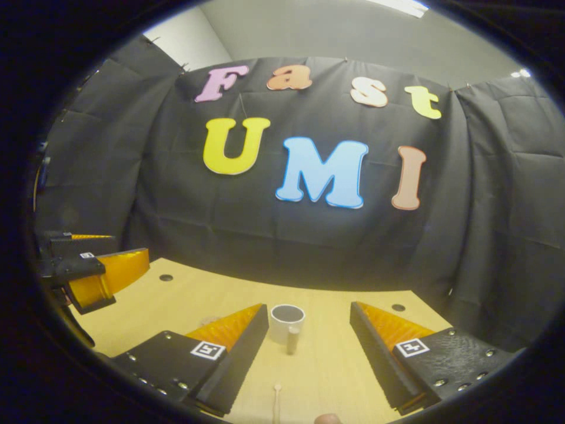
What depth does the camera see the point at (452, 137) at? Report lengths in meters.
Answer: 0.610 m
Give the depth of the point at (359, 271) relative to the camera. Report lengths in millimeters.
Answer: 725 mm
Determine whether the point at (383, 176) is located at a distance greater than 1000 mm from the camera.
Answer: No
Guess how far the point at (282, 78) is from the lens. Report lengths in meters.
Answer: 0.801 m
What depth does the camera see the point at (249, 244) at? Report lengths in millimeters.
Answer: 822 mm
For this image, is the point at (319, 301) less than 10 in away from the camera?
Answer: No
